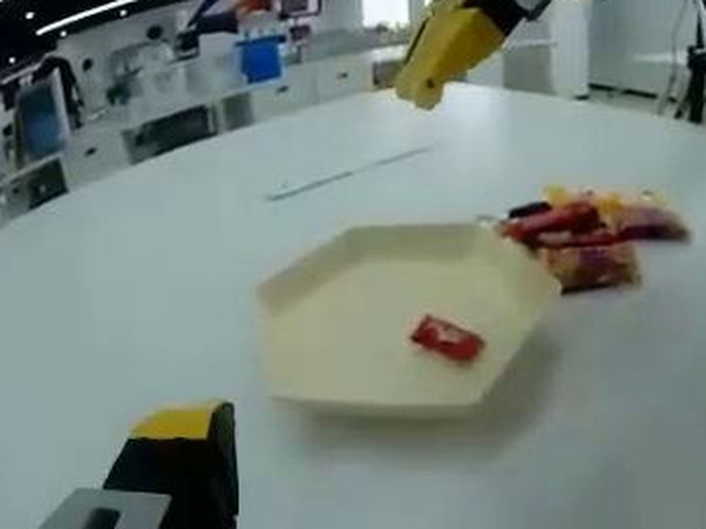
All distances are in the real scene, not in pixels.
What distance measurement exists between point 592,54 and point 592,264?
5.278m

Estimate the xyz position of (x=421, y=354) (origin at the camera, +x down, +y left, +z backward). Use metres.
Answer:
(0.059, -0.043, -0.277)

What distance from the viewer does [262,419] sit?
0.263 m

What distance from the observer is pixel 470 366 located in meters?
0.259

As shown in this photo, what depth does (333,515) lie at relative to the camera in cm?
19.6

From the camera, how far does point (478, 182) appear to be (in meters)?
0.519

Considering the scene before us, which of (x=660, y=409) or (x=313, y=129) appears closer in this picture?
(x=660, y=409)

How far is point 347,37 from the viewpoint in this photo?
3.996 m

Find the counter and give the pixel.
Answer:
(80, 317)

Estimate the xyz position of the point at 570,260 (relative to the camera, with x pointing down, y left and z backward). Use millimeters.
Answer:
(-1, -166, -303)

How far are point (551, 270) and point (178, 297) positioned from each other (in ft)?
1.148

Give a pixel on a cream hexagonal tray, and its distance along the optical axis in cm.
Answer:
(347, 317), 32.8 cm

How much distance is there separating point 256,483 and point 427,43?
0.272 m

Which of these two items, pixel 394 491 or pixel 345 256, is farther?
pixel 345 256

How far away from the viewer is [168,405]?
0.284 m

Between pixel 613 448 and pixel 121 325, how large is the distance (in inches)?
16.49

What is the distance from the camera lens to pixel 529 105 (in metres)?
0.864

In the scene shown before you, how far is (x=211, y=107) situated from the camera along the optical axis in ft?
10.458

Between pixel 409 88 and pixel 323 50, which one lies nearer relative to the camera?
pixel 409 88
